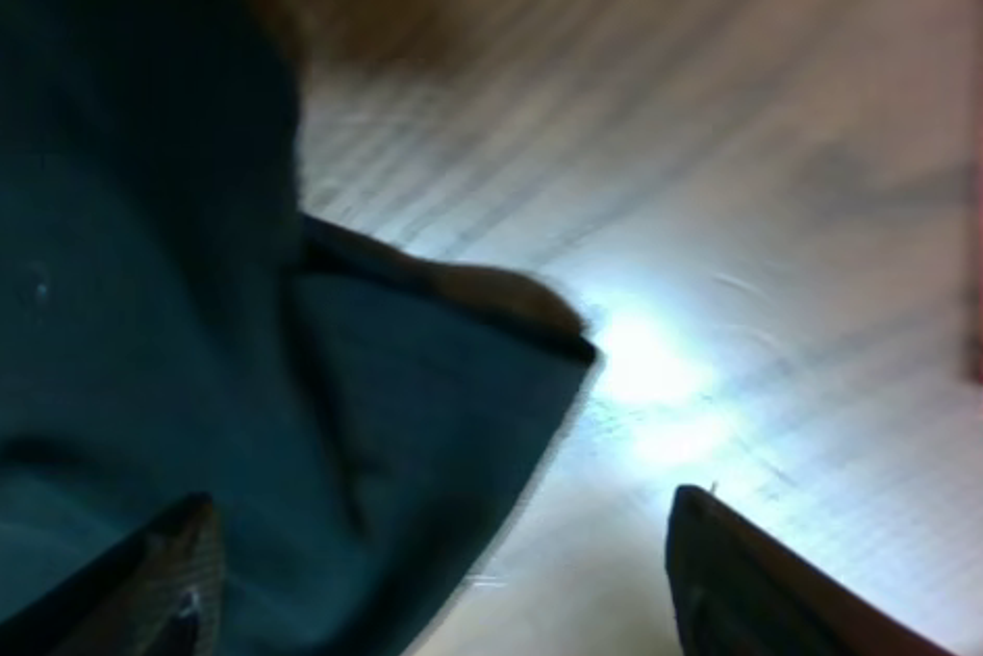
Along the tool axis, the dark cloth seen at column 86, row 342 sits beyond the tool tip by 5.4 cm.
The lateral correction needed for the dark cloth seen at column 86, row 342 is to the left.
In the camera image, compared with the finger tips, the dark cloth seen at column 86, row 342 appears higher.
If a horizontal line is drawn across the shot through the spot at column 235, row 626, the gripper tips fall above it.
